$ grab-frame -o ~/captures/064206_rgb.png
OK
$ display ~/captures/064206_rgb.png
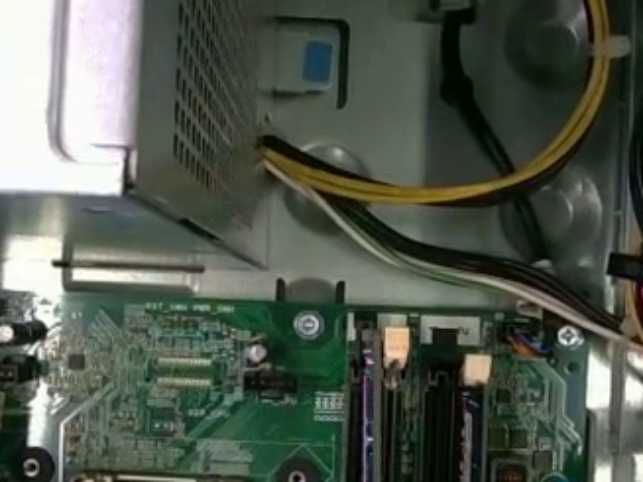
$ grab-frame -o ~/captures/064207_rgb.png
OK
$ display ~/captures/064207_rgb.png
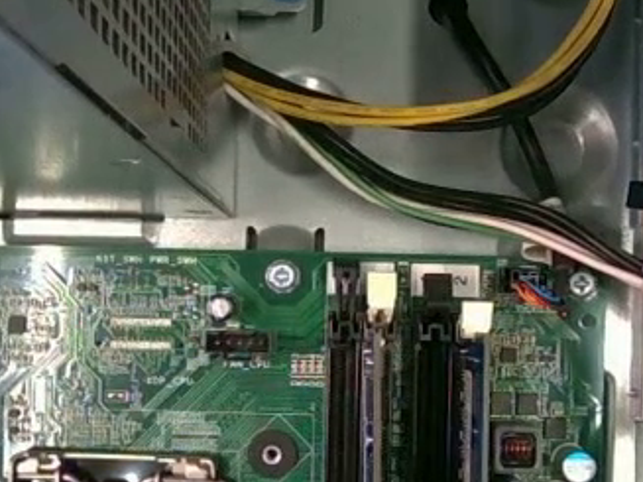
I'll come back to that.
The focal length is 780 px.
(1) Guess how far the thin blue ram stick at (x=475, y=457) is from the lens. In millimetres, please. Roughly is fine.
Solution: Roughly 162 millimeters
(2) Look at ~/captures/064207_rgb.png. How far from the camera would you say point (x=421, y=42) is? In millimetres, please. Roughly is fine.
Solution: Roughly 204 millimeters
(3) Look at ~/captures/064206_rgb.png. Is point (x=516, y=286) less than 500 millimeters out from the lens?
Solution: Yep
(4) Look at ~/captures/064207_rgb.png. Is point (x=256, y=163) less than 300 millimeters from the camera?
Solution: Yep
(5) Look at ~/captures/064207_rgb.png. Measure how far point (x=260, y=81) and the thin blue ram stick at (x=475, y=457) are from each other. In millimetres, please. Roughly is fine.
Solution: Roughly 95 millimeters
